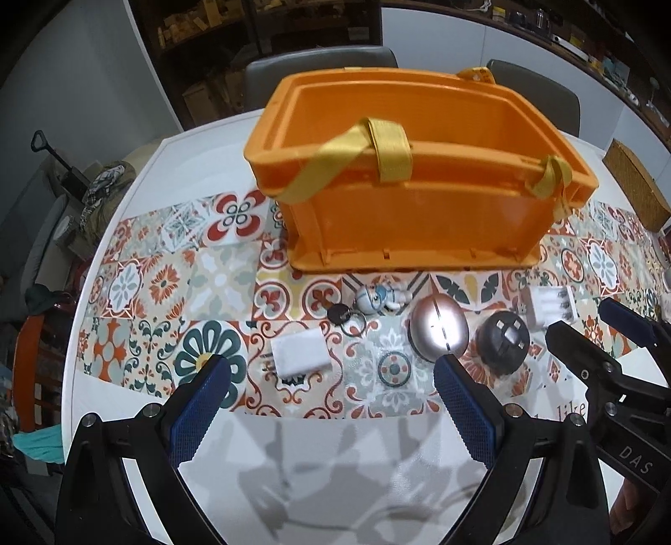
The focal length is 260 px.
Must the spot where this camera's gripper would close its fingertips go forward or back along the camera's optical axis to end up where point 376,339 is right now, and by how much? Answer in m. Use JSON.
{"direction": "forward", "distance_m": 0.102}

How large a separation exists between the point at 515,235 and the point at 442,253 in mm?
84

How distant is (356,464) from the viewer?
0.183 m

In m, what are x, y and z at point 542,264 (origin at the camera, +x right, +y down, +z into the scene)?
(0.266, -0.027, 0.246)

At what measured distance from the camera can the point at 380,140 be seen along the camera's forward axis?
129 millimetres

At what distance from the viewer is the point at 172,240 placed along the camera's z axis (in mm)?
319

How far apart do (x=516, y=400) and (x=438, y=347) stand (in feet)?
0.366

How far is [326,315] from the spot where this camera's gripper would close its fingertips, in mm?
117

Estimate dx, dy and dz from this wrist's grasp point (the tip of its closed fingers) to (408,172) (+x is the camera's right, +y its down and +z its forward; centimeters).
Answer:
(4.5, -10.2, 0.8)

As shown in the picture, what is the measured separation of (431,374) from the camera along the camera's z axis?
21.2cm

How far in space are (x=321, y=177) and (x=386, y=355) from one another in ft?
0.527

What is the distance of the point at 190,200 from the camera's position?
1.164 ft

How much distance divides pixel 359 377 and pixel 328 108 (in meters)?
0.298

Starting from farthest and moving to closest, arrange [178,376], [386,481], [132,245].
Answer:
[132,245] → [178,376] → [386,481]

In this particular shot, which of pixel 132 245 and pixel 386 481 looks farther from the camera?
pixel 132 245

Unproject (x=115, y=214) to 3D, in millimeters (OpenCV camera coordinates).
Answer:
(-448, -147, 377)

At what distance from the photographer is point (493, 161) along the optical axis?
12.6 centimetres

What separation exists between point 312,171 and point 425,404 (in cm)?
20.5

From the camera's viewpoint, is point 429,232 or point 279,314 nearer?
point 429,232

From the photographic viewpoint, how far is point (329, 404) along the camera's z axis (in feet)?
0.688

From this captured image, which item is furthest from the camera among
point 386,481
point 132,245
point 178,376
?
point 132,245

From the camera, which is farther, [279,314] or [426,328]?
[279,314]

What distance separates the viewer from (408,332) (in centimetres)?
23.2

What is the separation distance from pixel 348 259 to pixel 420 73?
0.237 meters

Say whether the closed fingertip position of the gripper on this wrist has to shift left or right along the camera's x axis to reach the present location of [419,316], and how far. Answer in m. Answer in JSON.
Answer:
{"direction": "right", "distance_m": 0.075}

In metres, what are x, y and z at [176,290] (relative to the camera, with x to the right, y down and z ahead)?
(-0.194, 0.006, 0.279)

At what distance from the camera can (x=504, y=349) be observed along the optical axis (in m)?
0.188
